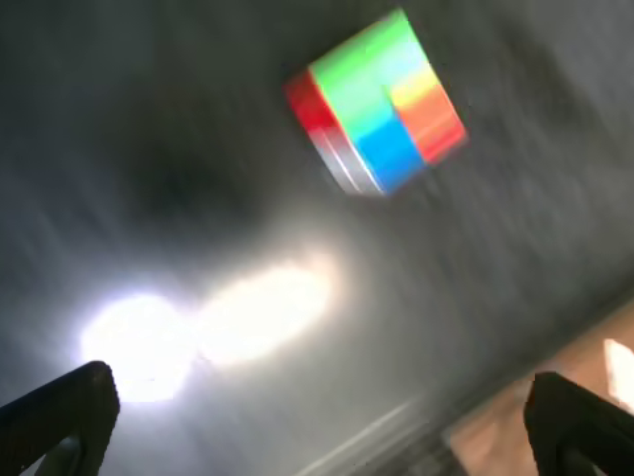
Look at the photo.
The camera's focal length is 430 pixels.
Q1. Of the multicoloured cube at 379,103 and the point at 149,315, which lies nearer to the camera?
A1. the multicoloured cube at 379,103

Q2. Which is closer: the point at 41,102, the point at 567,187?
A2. the point at 41,102

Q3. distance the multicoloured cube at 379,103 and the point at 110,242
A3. 14.2 cm

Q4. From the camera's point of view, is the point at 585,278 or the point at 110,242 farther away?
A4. the point at 585,278

